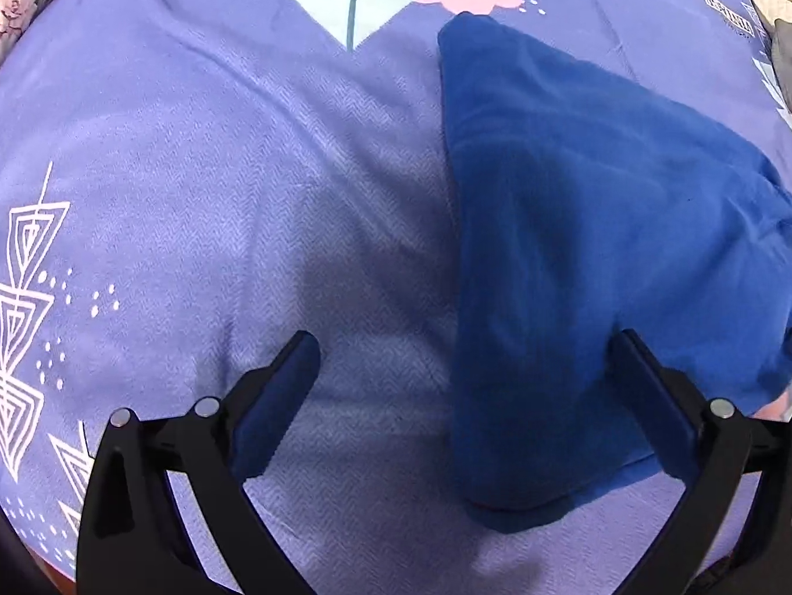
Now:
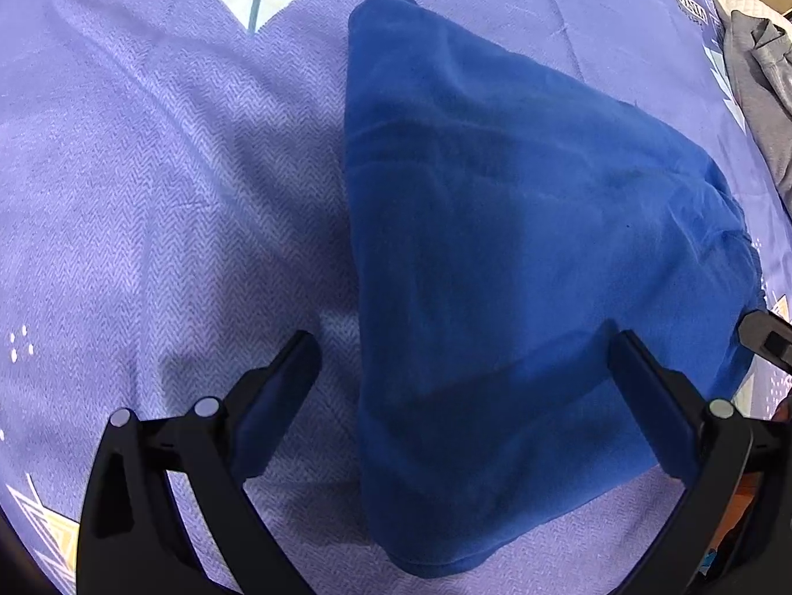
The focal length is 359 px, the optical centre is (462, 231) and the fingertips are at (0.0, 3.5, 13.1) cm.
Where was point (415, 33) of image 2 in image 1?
[499, 44]
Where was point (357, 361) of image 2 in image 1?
[450, 320]
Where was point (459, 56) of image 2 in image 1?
[537, 62]
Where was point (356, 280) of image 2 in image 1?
[456, 242]
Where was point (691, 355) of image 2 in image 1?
[745, 331]
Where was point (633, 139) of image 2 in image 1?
[687, 131]
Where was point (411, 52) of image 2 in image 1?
[498, 58]
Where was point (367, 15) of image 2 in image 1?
[456, 30]
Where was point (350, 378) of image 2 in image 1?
[441, 336]
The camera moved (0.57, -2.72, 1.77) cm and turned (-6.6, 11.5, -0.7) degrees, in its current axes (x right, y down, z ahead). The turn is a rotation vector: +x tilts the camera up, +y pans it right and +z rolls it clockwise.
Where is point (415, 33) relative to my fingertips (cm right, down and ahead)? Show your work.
Same point in image 1: (499, 44)
Lens distortion: significant, but it mostly cancels in the depth
Corrected for the turn = (499, 44) rotated by (6.6, -11.5, 0.7) degrees = (429, -12)
Disparity in y = -12 − 33 = -45 px
Pixels from centre = -12 − 231 = -243 px
Depth = (focal length × move down − pixels from centre × move ahead) ÷ disparity = (359 × (-2.72) − (-243) × 1.77) ÷ (-45) = (-976.48 − (-430.11)) ÷ (-45) = -546.37 ÷ (-45) = 12.1 cm
Right of the camera ≈ -1.8 cm
Down from the camera ≈ -7.5 cm
From the fingertips = (right, down, depth) − fingertips = (-1.8, -7.5, 12.1) − (0.0, 3.5, 13.1) = (-1.8, -11.0, -1.0) cm
Is that point where the fingertips would close? no
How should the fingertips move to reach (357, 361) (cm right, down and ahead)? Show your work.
Same point in image 1: (450, 320)
Lens distortion: too large to triangulate
Estimated depth ≈ 11.5 cm
Right of the camera ≈ -3.6 cm
Down from the camera ≈ 4.5 cm
From the fingertips = (right, down, depth) − fingertips = (-3.6, 4.5, 11.5) − (0.0, 3.5, 13.1) = (-3.6, 1.0, -1.6) cm
Is that point where the fingertips would close? maybe
